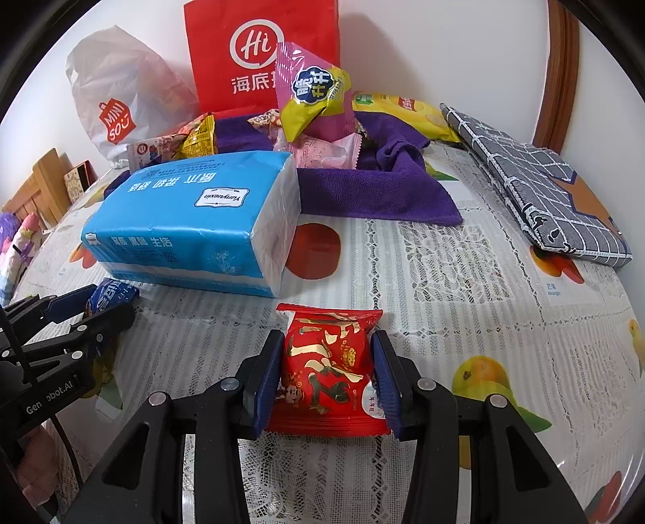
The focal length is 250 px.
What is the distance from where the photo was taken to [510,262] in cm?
15.8

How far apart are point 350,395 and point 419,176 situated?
0.16m

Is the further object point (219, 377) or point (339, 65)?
point (339, 65)

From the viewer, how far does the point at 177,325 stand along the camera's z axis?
0.13 metres

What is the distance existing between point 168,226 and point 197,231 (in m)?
0.02

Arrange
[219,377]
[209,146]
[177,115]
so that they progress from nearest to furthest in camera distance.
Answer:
1. [219,377]
2. [209,146]
3. [177,115]

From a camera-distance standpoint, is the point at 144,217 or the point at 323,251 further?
the point at 323,251

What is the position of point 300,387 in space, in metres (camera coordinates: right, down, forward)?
(-0.011, 0.046, 0.093)

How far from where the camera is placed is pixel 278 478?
3.10 inches

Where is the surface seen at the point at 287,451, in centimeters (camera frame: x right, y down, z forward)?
(-1.8, 7.8, 8.8)

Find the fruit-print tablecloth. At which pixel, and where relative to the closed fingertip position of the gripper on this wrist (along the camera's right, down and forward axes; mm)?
(444, 282), offset (75, -31, 20)

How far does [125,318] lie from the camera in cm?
12.5

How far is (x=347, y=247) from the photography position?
170 millimetres

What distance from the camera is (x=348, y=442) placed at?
0.09m

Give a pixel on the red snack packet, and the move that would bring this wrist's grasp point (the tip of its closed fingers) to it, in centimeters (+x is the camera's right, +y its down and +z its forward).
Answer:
(327, 371), offset (-0.1, 0.3, -3.4)

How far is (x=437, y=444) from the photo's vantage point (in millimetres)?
49

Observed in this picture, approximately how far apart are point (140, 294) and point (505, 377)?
24.7 cm

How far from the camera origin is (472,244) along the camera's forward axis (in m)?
0.17

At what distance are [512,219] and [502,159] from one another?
73mm
